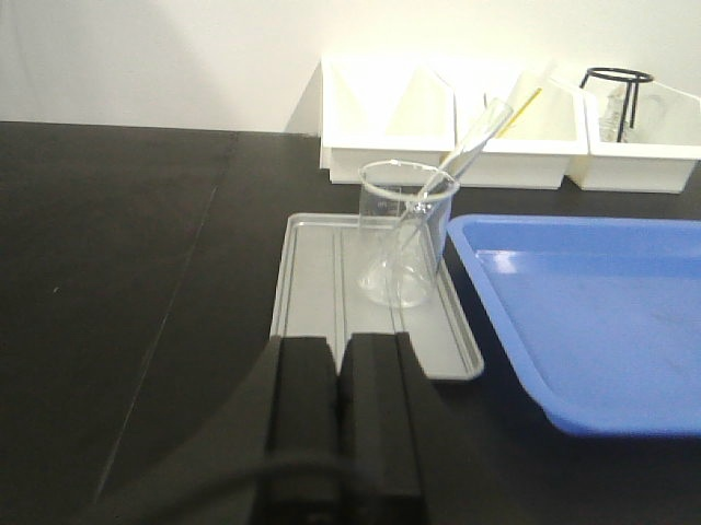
The distance between the lens and the spot at column 219, row 288 is 445mm.
The spot at column 111, row 165 sits 673mm from the camera.
The z-distance from the camera to the spot at column 248, row 502 is 67mm.
Between the spot at column 129, row 455 and the spot at column 130, row 255, the more distant from the lens is the spot at column 130, row 255.
The distance from the camera to the spot at column 371, row 476 is 75mm.
